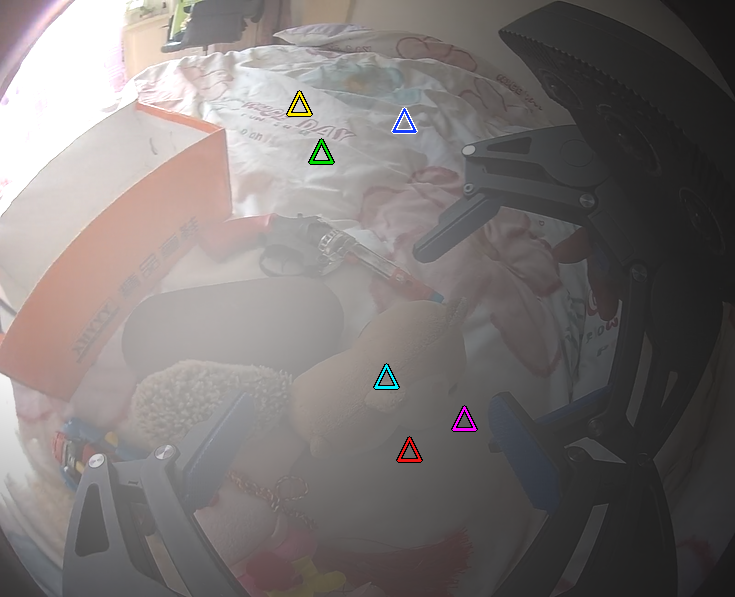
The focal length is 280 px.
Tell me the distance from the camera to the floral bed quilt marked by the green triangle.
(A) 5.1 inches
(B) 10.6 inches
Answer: (B)
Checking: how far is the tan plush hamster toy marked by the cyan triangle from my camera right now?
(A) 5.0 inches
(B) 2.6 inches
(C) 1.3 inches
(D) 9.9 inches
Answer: (A)
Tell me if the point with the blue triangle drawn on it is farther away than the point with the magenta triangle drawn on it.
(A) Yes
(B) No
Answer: (A)
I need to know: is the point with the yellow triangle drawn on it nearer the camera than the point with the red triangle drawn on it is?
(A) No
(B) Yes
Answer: (A)
